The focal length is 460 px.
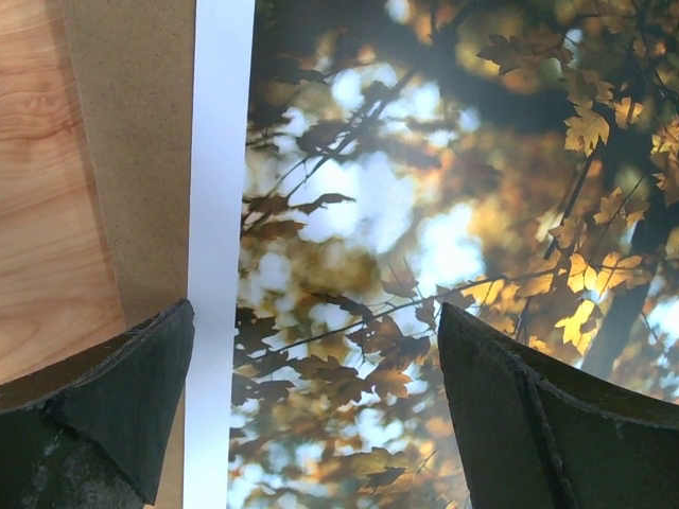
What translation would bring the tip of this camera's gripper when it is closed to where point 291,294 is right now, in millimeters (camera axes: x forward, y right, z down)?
(8, -9, -5)

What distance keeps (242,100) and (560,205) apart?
0.13 metres

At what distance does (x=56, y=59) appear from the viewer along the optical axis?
126 millimetres

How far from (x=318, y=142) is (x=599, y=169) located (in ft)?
0.38

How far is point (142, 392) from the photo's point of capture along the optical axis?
0.333ft

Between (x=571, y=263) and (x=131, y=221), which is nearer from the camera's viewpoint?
(x=131, y=221)

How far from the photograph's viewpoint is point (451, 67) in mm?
152

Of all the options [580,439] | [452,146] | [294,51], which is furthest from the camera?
[452,146]

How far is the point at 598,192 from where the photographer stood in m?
0.18

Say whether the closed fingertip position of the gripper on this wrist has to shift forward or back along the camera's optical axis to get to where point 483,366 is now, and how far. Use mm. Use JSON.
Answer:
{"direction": "back", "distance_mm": 39}

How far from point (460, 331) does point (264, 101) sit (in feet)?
0.29

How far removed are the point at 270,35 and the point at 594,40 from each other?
11.7 cm

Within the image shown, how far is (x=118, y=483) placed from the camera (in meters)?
0.09

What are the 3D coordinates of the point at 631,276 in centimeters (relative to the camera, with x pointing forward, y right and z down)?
(20.3, 12.7, 0.9)

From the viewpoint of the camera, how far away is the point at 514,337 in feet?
0.63

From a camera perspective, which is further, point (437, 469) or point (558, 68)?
point (437, 469)

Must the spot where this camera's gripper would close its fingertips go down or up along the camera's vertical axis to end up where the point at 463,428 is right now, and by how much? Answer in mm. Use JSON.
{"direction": "down", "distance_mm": 28}

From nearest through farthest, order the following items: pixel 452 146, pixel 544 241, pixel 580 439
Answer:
pixel 580 439, pixel 452 146, pixel 544 241

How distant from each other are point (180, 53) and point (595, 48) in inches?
5.63

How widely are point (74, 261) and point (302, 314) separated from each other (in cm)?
7.6

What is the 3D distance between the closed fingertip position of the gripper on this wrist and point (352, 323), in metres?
0.02

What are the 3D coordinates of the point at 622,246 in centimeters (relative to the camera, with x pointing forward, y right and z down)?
(19.7, 11.9, -0.3)

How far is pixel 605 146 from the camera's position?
18.0 cm

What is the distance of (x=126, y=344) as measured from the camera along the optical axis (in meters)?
0.10

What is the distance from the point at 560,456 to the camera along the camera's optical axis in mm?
76

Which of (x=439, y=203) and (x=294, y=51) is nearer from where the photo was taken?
(x=294, y=51)

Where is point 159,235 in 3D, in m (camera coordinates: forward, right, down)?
(0.140, -0.056, -0.006)
